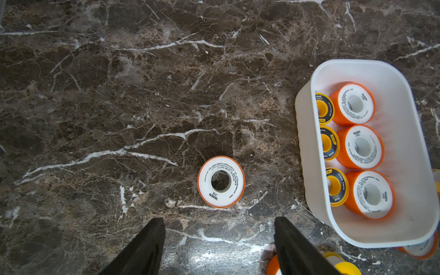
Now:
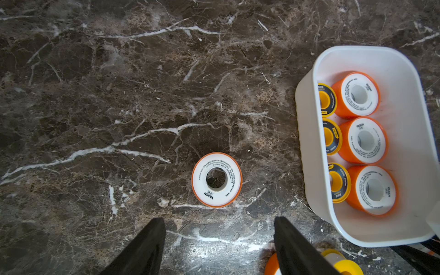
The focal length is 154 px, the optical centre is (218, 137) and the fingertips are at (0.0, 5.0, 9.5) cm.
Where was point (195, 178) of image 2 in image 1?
[200, 180]
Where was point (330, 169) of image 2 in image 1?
[328, 174]
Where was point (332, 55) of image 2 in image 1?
[328, 67]
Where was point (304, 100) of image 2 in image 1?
[303, 109]
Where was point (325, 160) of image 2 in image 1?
[323, 164]
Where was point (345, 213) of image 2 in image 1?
[343, 216]
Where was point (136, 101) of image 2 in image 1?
[147, 108]
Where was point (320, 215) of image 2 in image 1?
[320, 218]
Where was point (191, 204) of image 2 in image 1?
[196, 205]
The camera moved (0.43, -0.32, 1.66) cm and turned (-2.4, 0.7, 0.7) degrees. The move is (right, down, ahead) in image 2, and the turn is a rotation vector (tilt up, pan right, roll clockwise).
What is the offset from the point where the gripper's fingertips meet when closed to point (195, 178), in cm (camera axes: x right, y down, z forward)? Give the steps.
Match in image 1: (200, 180)
Lens distortion: small
With the camera's turn undone = (200, 180) rotated by (2.4, -0.7, -0.7) degrees = (199, 173)
Disparity in y = 173 - 178 = -5 px, too small to triangulate
Depth by eye ≈ 21.5 cm
Right of the camera ≈ -3.2 cm
Down from the camera ≈ 5.4 cm
From the fingertips = (right, down, depth) - fingertips = (-3.2, 5.4, 21.5) - (0.0, 5.0, 9.5) = (-3.2, 0.4, 12.0) cm
Would closing now pinch that exact spot? no
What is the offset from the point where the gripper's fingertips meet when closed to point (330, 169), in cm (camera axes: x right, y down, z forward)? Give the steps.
Match in image 1: (328, 174)
Lens distortion: small
With the camera's turn undone = (328, 174) rotated by (2.4, -0.7, -0.7) degrees = (325, 166)
Disparity in x = 325 - 330 = -5 px, too small to triangulate
Depth by eye ≈ 23.6 cm
Right of the camera ≈ 17.2 cm
Down from the camera ≈ 4.7 cm
From the fingertips = (right, down, depth) - fingertips = (17.2, 4.7, 23.6) - (0.0, 5.0, 9.5) = (17.2, -0.3, 14.1) cm
Would closing now pinch that exact spot? no
